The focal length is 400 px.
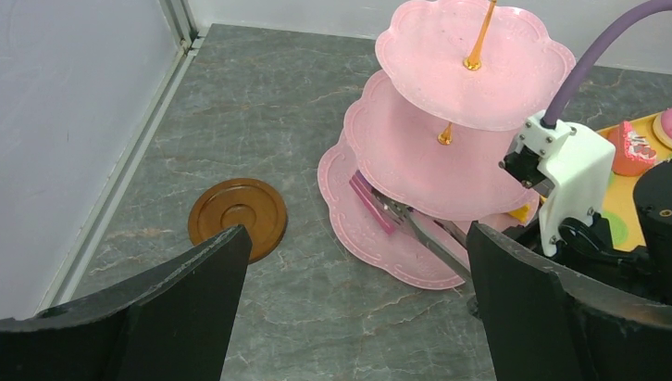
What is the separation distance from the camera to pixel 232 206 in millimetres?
475

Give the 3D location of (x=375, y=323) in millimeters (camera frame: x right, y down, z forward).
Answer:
(41, 135, 408)

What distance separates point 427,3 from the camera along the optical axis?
1.120ft

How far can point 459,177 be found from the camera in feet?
1.244

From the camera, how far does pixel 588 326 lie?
0.069 m

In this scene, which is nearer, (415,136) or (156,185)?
(415,136)

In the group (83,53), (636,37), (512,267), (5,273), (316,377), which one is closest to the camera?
(512,267)

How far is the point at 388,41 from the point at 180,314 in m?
0.280

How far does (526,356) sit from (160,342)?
0.278 feet

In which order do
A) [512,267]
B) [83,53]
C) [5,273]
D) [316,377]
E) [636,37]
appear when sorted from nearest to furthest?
[512,267] < [316,377] < [5,273] < [83,53] < [636,37]

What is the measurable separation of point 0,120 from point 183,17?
348 mm

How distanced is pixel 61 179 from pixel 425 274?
0.431 metres

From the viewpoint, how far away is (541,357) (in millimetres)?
88

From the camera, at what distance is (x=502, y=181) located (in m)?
0.374

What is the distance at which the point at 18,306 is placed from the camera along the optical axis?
0.448 meters

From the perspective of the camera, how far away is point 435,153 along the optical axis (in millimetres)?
394

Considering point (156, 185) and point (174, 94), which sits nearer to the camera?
point (156, 185)

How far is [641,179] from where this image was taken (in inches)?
6.79

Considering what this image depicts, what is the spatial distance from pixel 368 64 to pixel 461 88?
1.119 ft

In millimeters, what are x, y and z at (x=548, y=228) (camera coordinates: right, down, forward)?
(128, 23, 232)

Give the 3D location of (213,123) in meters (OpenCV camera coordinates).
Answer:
(-0.166, -0.091, 0.554)

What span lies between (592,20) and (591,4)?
28 mm

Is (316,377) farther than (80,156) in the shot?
No
